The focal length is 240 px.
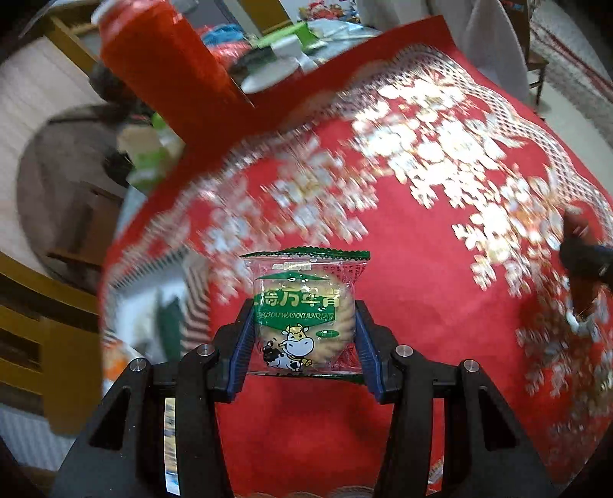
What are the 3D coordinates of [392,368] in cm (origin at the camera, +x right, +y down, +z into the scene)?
(3.0, 4.0, 7.0)

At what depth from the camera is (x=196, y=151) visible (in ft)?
1.003

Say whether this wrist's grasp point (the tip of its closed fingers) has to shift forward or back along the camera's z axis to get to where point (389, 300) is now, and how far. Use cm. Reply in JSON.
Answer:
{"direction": "forward", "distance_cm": 4.1}

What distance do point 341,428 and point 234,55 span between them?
615 millimetres

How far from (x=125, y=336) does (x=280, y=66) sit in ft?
1.562

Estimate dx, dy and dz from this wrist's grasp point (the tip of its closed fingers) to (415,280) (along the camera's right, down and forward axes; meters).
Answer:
(0.087, -0.013, 0.038)

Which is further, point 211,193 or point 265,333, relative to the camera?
point 211,193

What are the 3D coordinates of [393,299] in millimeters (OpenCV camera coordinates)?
(69, 37, 170)

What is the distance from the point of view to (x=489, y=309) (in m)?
0.134

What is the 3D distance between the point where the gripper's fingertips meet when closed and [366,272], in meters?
0.079

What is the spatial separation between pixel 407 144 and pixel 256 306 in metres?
0.224

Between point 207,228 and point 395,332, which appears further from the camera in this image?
point 207,228

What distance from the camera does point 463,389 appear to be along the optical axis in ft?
0.174

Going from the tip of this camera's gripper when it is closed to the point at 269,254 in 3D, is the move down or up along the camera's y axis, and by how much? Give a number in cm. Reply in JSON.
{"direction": "up", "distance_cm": 3.3}

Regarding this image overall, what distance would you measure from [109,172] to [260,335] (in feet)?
3.371

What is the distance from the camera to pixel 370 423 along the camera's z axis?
0.450ft

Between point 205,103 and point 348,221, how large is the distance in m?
0.269

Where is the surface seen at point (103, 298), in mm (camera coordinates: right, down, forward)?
(-452, 106, 385)

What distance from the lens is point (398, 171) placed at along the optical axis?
0.211 metres

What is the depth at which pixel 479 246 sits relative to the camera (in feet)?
0.504

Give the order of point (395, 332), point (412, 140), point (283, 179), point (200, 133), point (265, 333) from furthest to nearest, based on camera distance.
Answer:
point (200, 133), point (283, 179), point (412, 140), point (395, 332), point (265, 333)

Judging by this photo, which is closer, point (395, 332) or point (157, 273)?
point (395, 332)

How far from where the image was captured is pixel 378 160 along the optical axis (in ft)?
0.741

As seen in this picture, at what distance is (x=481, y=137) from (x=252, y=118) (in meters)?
0.287

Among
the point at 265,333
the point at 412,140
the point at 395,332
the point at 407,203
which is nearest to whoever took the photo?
the point at 265,333

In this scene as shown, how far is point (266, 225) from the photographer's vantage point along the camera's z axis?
0.825ft

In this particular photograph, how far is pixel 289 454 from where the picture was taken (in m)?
0.146
